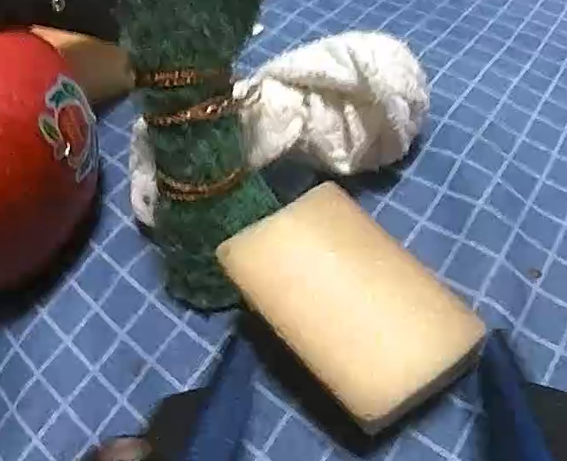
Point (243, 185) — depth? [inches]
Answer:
Its depth is about 4.8 inches.
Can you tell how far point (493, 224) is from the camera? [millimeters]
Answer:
It's about 144 millimeters away.
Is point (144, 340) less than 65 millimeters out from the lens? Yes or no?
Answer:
no
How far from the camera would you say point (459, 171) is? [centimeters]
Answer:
Roughly 15.8 centimeters.
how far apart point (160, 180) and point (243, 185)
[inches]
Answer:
approx 0.8 inches
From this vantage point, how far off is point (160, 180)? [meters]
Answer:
Looks like 0.120 meters.
